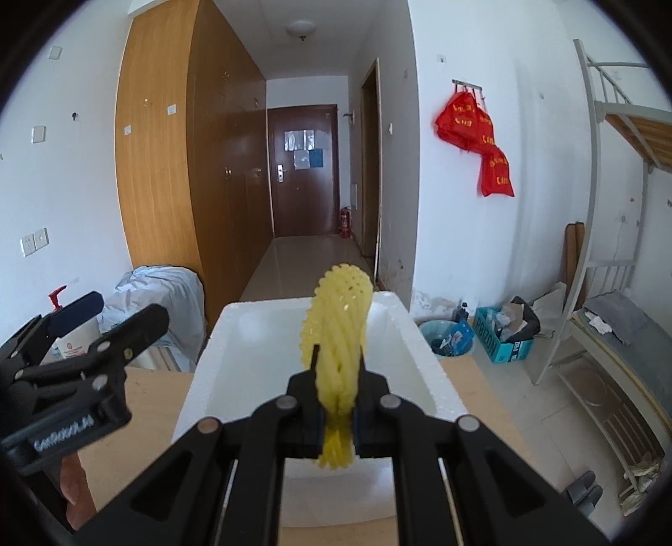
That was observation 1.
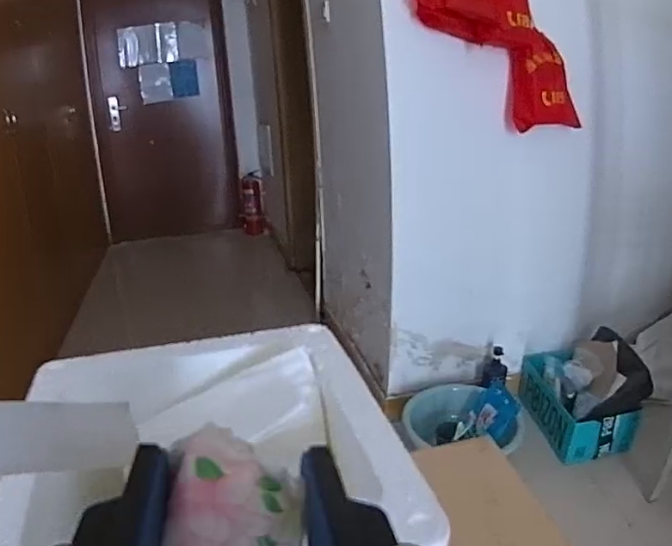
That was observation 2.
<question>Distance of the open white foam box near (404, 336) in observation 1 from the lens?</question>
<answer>Around 19.8 centimeters.</answer>
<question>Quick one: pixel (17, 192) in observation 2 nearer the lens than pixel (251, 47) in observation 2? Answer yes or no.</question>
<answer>yes</answer>
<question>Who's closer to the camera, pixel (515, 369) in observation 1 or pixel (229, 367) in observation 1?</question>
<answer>Pixel (229, 367) in observation 1 is nearer.</answer>
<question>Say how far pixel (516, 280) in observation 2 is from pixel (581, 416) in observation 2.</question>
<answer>Straight line: 47.4 centimeters.</answer>
